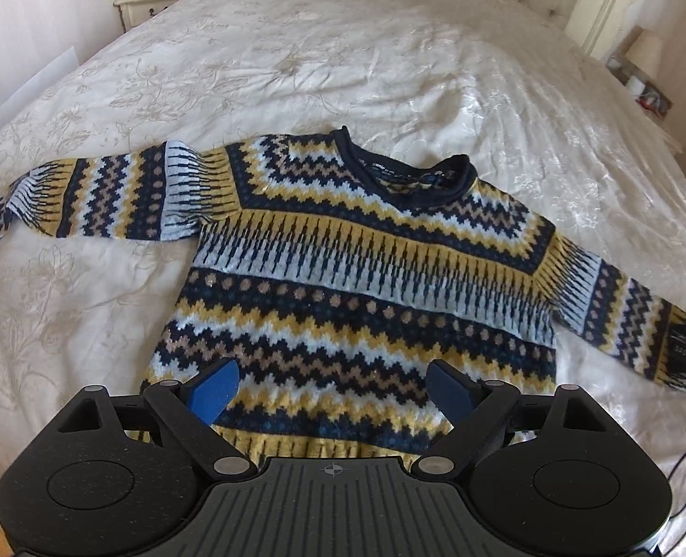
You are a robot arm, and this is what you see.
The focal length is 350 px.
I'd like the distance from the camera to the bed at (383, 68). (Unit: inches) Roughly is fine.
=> It's about 22 inches away.
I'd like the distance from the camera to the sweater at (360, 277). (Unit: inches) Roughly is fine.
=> It's about 13 inches away.
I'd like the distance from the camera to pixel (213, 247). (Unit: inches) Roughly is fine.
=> It's about 13 inches away.
